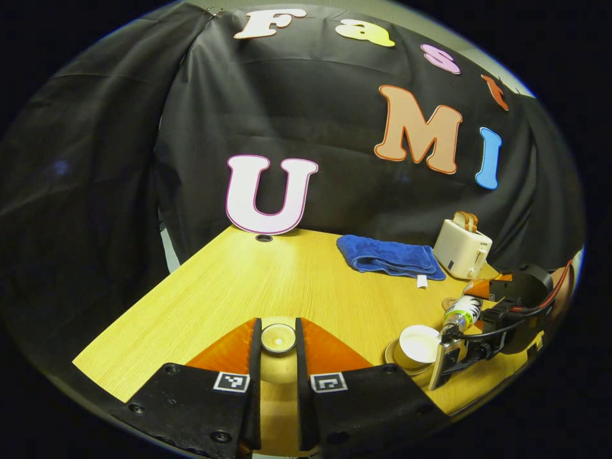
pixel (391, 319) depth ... 33.3cm.
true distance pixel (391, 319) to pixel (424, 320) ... 8.3cm.
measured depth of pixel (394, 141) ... 55.5cm.
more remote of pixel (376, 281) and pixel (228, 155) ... Pixel (228, 155).
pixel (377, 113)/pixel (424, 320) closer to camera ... Pixel (424, 320).
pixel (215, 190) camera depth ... 66.6cm.
